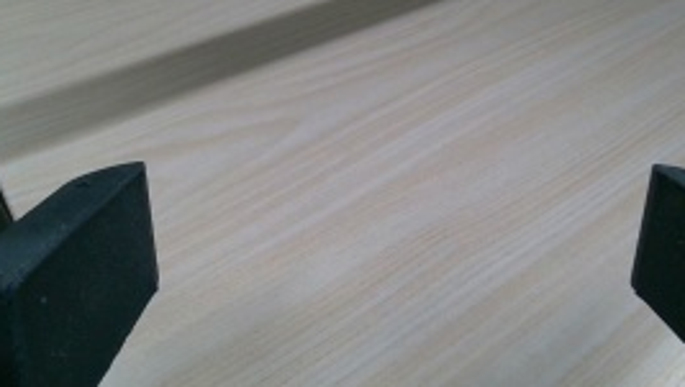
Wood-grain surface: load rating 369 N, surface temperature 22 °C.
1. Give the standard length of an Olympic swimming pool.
50 metres
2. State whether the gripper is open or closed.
open
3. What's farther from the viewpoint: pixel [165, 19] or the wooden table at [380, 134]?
pixel [165, 19]
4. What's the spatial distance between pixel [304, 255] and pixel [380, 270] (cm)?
around 2.0 cm
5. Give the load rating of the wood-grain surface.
369 N
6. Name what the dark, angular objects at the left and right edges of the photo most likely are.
gripper fingers
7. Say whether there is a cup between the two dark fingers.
No, there is no cup between them.
